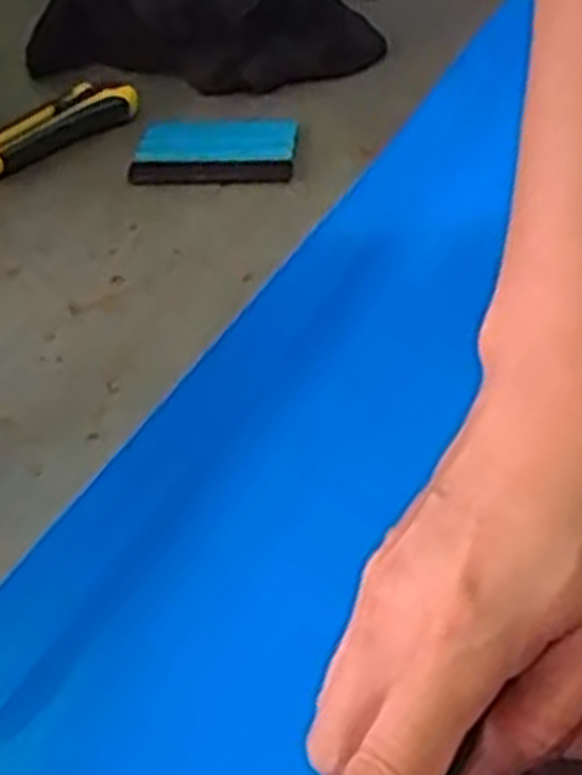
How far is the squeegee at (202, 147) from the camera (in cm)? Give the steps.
Edge pixels: (132, 152), (297, 150)
True size ≈ 10.0 cm
Apparent size = √((297 - 132)² + (152 - 150)²) = 165 px
Focal length ≈ 1090 px
Distance = focal length × true size / apparent size = 1090 × 10.0 / 165 = 66.1 cm
